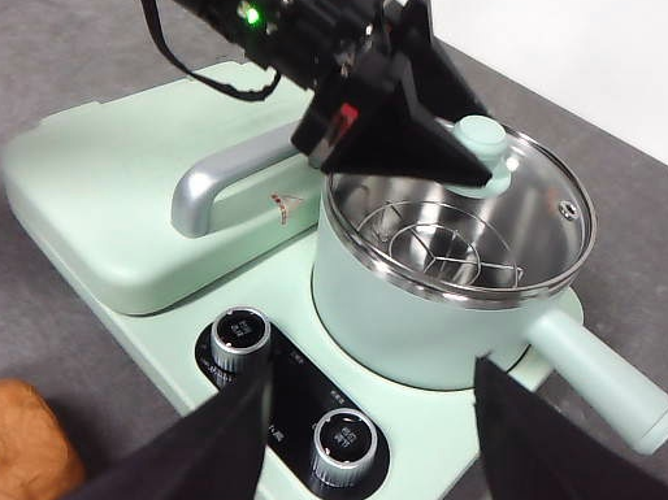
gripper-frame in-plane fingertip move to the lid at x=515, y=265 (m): right 0.092 / down 0.081
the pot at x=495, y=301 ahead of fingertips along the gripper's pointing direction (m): 0.158
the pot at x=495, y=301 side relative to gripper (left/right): right
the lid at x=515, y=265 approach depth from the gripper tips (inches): 9.5
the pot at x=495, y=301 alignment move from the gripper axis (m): right 0.062 / down 0.064
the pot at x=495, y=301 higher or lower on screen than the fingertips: higher
